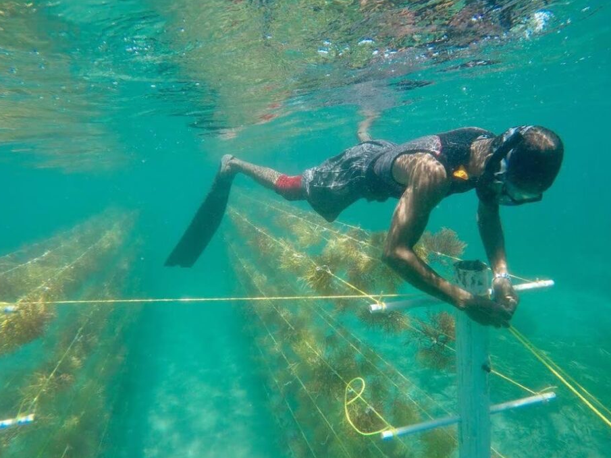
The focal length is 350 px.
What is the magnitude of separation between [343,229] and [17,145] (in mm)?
24160

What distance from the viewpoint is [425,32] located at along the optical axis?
10456 millimetres

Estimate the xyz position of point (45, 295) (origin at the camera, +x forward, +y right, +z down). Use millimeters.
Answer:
(7334, -5266, 1339)

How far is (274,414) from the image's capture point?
8.87 m

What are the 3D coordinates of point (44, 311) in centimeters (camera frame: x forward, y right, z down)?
(584, -421, 133)

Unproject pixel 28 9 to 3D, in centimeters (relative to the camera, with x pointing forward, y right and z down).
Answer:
(717, -554, -441)

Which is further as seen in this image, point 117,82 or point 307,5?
point 117,82

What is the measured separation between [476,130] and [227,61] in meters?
9.78

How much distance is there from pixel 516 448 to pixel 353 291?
6417mm

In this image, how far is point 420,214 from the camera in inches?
115

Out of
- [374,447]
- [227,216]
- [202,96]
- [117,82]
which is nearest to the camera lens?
[374,447]

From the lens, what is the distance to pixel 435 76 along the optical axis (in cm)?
1599

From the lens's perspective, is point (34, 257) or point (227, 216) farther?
point (227, 216)

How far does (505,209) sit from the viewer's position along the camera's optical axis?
203 feet

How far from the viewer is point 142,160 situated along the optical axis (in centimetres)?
3802

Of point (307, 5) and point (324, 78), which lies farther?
point (324, 78)

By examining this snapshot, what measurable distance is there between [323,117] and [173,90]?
39.1 feet

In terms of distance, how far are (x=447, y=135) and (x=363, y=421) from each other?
4.25m

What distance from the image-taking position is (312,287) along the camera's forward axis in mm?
5821

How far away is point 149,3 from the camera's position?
7.29m

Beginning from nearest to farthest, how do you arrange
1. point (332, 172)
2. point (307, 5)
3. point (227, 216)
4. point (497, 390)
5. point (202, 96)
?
point (332, 172), point (307, 5), point (497, 390), point (202, 96), point (227, 216)

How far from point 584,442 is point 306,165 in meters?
67.7

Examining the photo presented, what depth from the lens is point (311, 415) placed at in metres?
7.15
